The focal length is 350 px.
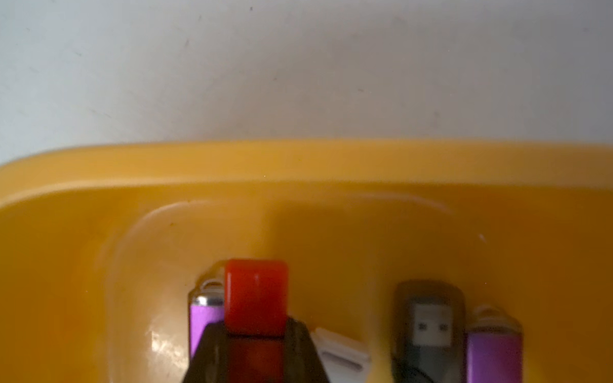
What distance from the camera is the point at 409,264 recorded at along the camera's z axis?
0.118 m

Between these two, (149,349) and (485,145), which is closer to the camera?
(485,145)

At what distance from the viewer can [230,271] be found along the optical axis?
86 millimetres

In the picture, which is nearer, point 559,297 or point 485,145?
point 485,145

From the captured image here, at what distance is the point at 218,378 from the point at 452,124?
0.094m

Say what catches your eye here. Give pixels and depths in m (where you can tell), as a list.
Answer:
- box [284, 161]: 0.047 m
- purple drive [205, 319]
- red drive [255, 297]: 0.088 m

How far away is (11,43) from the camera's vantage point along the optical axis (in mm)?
90

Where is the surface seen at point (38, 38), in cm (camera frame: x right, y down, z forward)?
(-8.5, -4.5, 9.1)

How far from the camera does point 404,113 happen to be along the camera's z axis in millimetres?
113

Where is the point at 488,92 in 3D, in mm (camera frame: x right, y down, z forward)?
(55, -30, 116)

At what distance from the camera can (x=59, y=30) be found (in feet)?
0.302

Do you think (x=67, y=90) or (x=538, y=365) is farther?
(x=538, y=365)

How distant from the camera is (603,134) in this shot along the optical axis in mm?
124

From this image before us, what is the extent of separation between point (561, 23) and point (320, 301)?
109mm

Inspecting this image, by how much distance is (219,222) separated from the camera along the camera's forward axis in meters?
0.108

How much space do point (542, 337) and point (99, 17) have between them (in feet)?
0.535

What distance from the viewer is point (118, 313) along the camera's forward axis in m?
0.109

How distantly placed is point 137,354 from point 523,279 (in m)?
0.123
